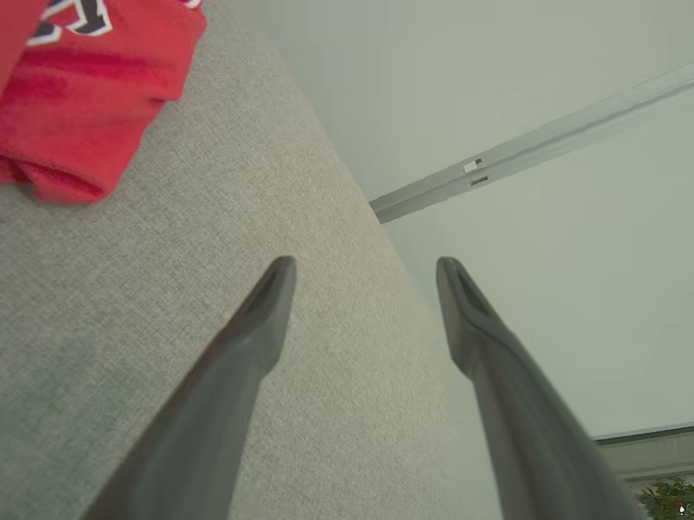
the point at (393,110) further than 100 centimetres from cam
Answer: No.
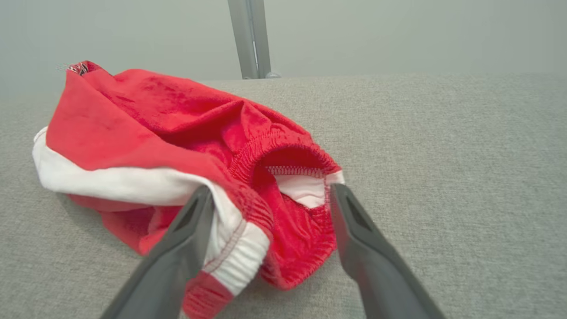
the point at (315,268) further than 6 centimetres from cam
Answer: Yes.
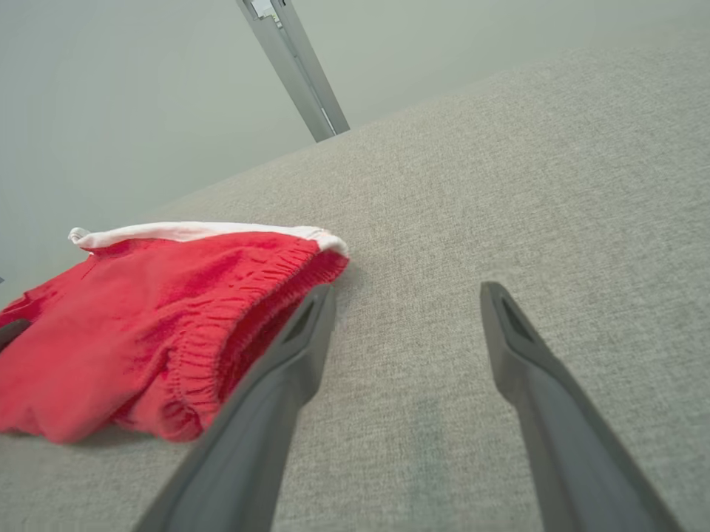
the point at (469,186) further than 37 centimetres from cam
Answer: No.
